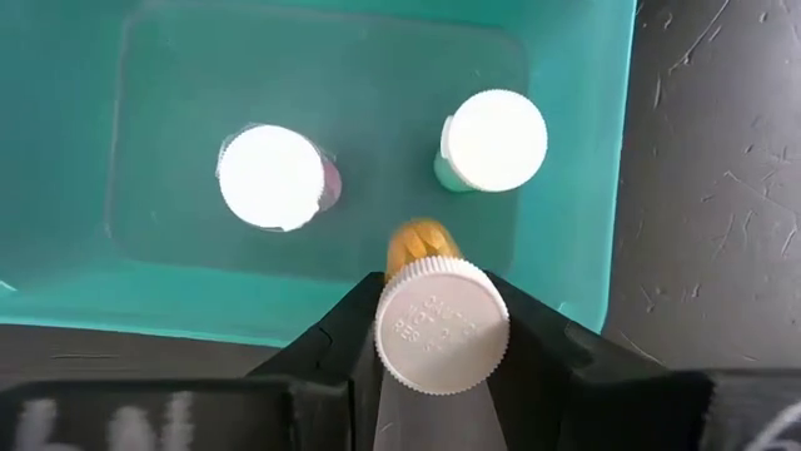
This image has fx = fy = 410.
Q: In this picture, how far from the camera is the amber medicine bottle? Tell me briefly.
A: Maybe 7.3 cm.
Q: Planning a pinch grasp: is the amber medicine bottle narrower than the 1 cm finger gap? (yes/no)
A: no
